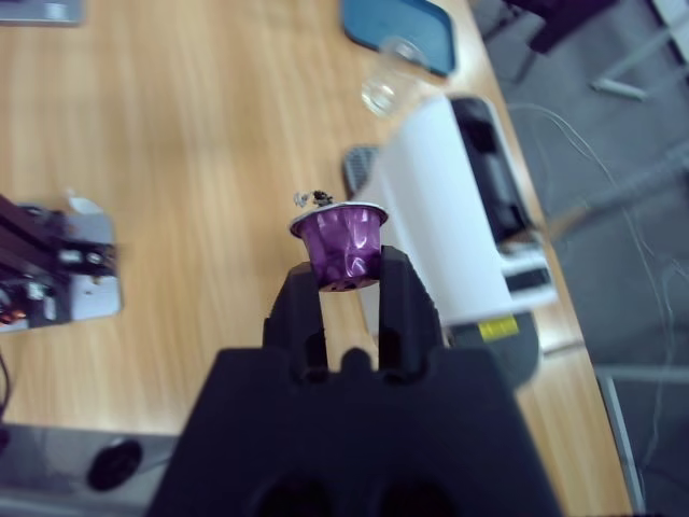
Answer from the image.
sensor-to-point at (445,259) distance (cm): 27.9
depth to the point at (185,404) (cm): 33.7
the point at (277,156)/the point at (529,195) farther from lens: point at (529,195)
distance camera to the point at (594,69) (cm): 242.4
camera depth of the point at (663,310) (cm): 203.7
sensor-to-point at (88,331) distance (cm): 31.9
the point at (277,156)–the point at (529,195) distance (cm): 48.5
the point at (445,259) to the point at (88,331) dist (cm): 35.7
